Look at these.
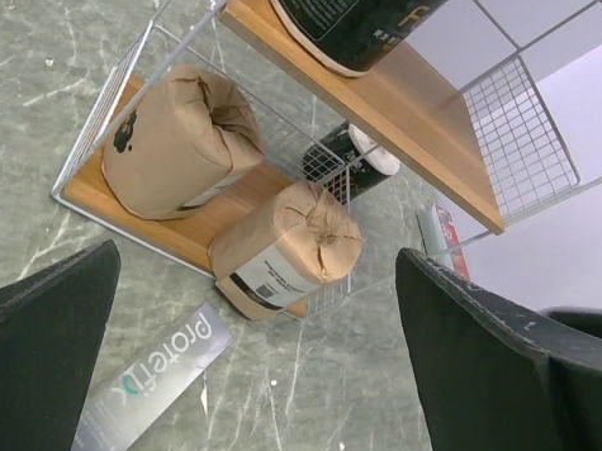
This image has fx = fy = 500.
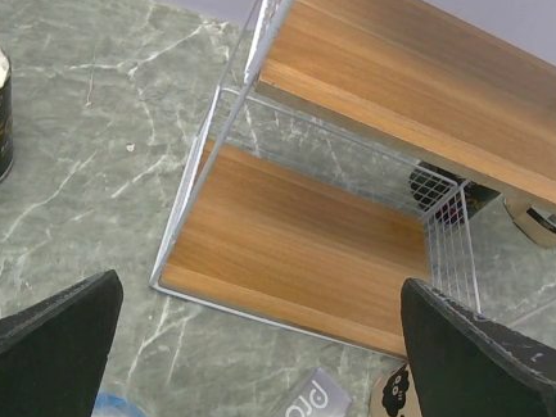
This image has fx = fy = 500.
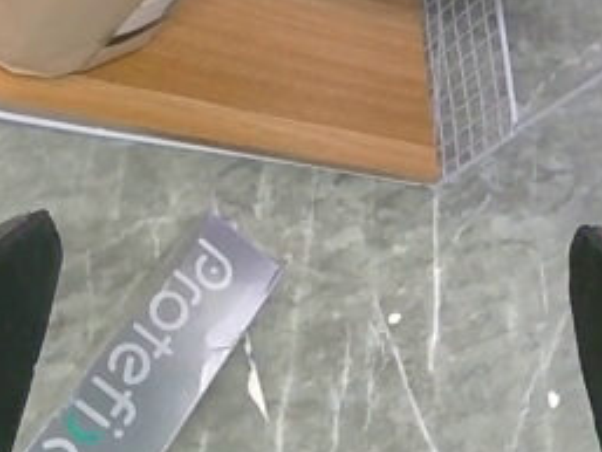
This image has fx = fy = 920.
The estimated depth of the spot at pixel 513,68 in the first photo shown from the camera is 20.2 in.
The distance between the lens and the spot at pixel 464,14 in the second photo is 30.9 in.
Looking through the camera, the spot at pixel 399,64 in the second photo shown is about 13.0 in away.
